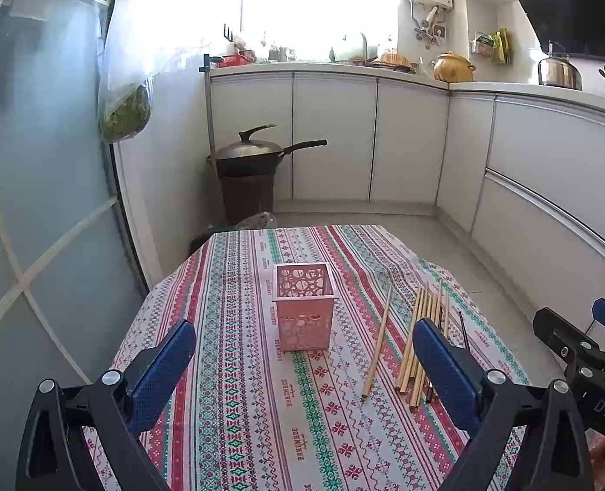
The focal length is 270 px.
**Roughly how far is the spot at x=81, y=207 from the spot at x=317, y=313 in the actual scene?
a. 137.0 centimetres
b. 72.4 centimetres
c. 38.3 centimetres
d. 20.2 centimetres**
c

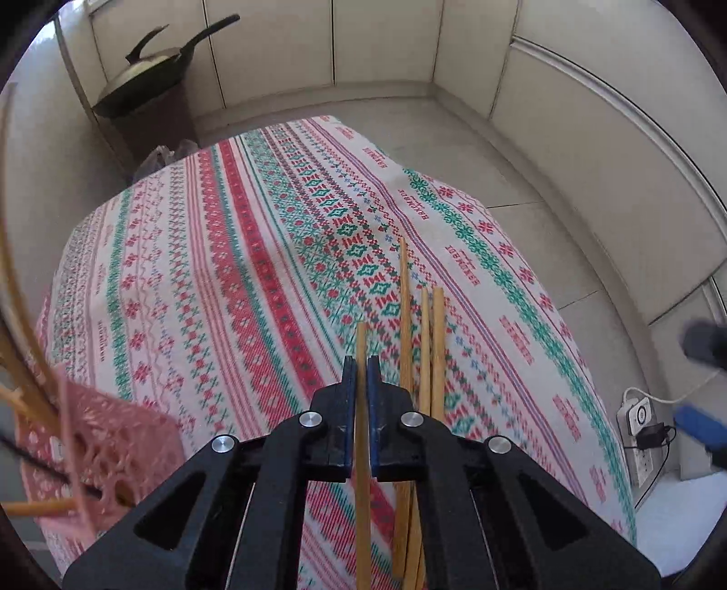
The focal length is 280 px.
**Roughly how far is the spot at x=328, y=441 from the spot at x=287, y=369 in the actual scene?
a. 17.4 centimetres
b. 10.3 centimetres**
b

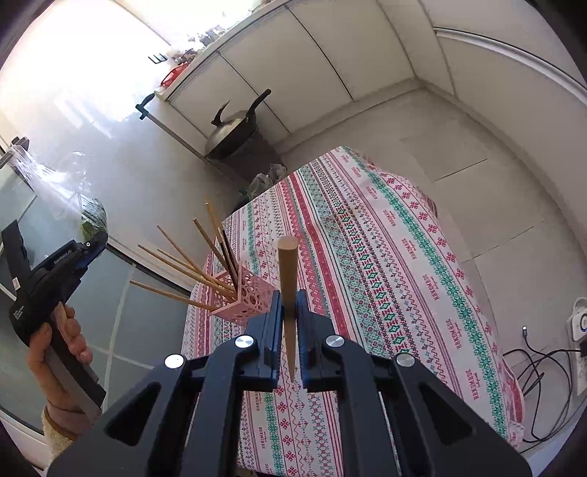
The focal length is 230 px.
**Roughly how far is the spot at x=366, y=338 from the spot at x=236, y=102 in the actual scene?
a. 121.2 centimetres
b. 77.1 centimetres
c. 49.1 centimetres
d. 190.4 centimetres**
a

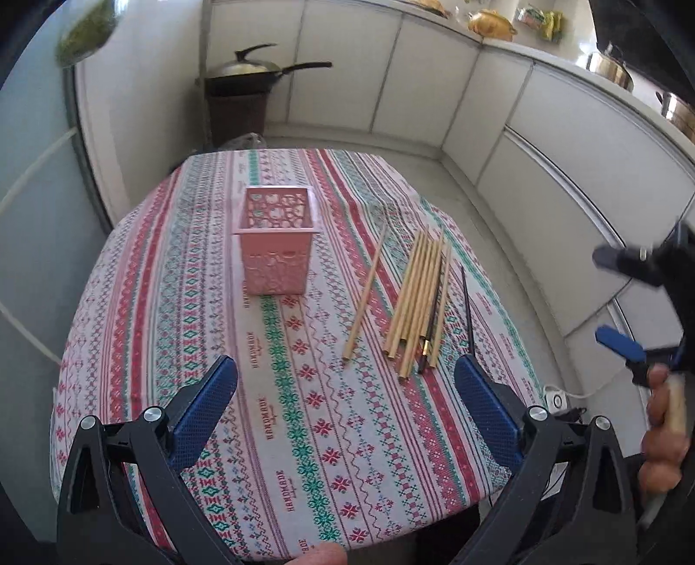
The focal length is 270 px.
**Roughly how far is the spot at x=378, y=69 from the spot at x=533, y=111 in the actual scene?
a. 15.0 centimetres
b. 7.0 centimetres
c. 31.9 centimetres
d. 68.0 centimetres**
d

